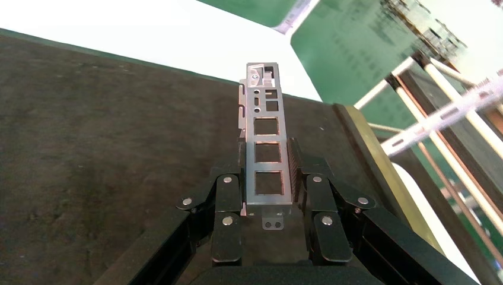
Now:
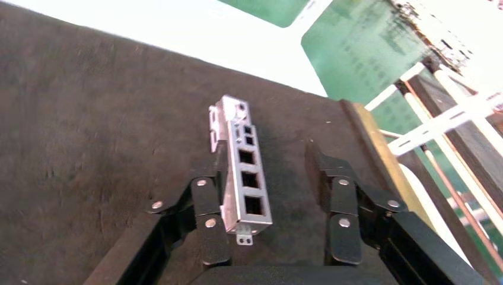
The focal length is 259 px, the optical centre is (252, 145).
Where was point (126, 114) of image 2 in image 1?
[113, 140]
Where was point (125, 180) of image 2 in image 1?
[114, 214]
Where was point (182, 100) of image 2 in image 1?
[171, 119]
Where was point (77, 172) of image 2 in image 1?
[62, 210]
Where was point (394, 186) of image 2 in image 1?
[390, 191]
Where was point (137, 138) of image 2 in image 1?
[125, 166]
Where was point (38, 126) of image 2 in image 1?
[18, 163]
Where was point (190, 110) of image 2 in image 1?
[180, 130]
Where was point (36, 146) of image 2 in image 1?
[16, 186]
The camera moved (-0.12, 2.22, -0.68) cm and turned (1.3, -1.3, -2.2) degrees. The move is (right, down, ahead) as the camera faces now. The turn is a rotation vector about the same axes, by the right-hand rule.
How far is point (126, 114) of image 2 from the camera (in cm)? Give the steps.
Same point in image 1: (113, 140)
Lens distortion: small
Without the rotation = (113, 140) rotated by (-1.3, 1.3, 2.2) degrees = (121, 141)
Parallax in y = 141 - 114 = 27 px
Pixels from centre = 141 - 145 = -4 px
Depth = (focal length * move down - pixels from centre * move ahead) / parallax = (259 * 2.22 - (-4) * (-0.68)) / 27 = (574.98 - 2.72) / 27 = 572.26 / 27 = 21.2 cm
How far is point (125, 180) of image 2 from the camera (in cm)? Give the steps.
Same point in image 1: (114, 214)
Lens distortion: small
Without the rotation = (114, 214) rotated by (-1.3, 1.3, 2.2) degrees = (118, 214)
Parallax in y = 214 - 180 = 34 px
Pixels from centre = 214 - 145 = 69 px
Depth = (focal length * move down - pixels from centre * move ahead) / parallax = (259 * 2.22 - 69 * (-0.68)) / 34 = (574.98 - (-46.92)) / 34 = 621.9 / 34 = 18.3 cm
